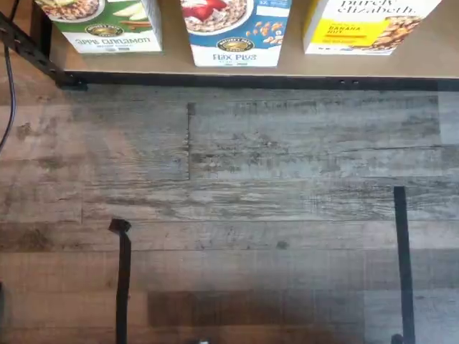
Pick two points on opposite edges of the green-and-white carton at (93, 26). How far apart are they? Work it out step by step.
Physical size ≈ 13.5 cm
Endpoints: (57, 26), (160, 26)
Size in pixels = 160 − 57 = 103 px
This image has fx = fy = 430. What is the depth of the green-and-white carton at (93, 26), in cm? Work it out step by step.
Depth = focal length × physical size ÷ size in pixels = 430 × 13.5 ÷ 103 = 56.4 cm
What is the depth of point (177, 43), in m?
0.66
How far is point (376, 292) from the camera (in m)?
0.71
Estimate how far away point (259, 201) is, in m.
0.72
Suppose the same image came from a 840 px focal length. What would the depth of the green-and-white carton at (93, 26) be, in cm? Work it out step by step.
Depth = focal length × physical size ÷ size in pixels = 840 × 13.5 ÷ 103 = 110.1 cm
